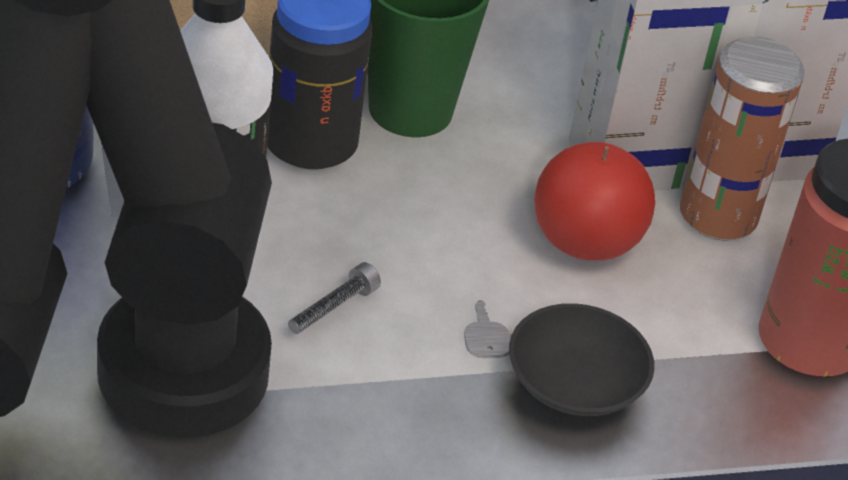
Operator: is the surface at (282, 47) closer than 2 m to the camera
True or false?
Robot: True
Operator: depth of the can at (741, 137)
A rough figure will do.
Robot: 1.3 m
Operator: Looking at this photo, what's the depth of the jar at (318, 80)? A rough figure will do.
Robot: 1.3 m
Operator: Please tell me the depth of the bowl at (581, 359) as seen from the camera. A rough figure will do.
Robot: 1.2 m
Operator: Which one's nearer, the surface at (84, 130) or the surface at (173, 83)?
Robot: The surface at (173, 83)
Operator: The can at (741, 137) and the jar at (318, 80): distance? A rough figure will do.
Robot: 0.3 m
Operator: Checking: how far is the bolt at (357, 283) from my camera right now? A rough figure will do.
Robot: 1.3 m
